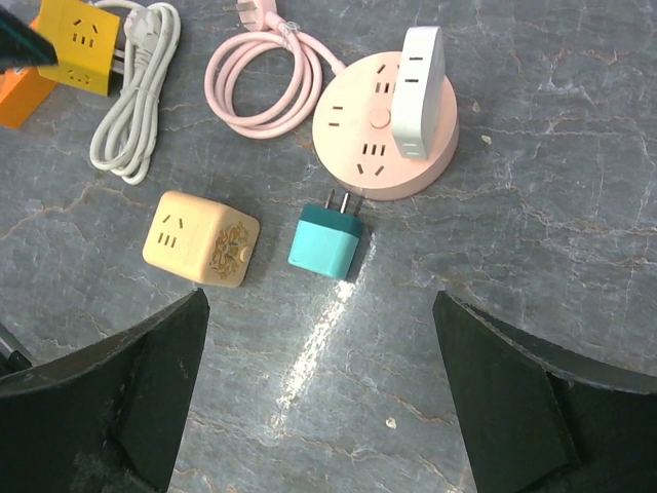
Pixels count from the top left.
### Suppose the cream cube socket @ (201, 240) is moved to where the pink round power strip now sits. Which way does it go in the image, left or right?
Right.

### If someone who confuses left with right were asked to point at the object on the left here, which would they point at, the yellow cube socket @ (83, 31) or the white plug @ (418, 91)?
The white plug.

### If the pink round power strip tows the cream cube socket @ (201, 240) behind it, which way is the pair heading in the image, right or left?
Right.

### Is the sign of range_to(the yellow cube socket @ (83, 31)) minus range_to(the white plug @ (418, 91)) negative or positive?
Positive.

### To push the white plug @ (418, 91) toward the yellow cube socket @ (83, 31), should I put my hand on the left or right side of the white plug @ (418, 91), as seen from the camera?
Right.

